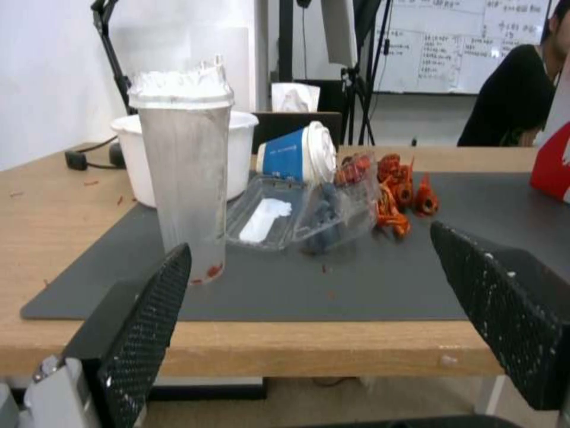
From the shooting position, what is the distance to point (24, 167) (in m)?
0.61

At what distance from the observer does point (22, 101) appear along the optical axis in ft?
2.56

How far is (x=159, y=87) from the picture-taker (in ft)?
0.73

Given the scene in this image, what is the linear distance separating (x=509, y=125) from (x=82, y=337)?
6.743 feet

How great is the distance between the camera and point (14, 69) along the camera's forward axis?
761mm

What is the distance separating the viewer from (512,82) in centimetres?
155.4

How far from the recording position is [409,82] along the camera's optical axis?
2.53 meters

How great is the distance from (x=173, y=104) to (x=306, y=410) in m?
1.08

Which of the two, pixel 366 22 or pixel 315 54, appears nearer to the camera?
pixel 366 22

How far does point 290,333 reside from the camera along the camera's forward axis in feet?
0.77

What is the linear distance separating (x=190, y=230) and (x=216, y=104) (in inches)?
3.55

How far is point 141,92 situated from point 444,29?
286.7 cm

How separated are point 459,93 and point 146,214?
9.619 feet

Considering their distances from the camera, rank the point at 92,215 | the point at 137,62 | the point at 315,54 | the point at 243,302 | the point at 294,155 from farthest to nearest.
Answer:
1. the point at 315,54
2. the point at 137,62
3. the point at 294,155
4. the point at 92,215
5. the point at 243,302

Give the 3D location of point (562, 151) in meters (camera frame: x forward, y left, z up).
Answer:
(0.474, -0.463, 0.082)

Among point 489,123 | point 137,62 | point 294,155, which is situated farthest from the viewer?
point 489,123

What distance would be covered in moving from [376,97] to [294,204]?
8.504 ft

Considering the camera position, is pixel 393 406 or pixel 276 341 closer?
pixel 276 341

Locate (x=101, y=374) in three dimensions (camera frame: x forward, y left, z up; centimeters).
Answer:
(6.7, 4.3, -2.8)

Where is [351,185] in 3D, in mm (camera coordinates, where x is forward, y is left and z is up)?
(512, -119, 42)

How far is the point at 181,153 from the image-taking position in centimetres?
23.9

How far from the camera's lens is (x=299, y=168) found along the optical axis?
0.50 m

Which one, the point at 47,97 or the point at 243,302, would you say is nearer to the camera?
the point at 243,302
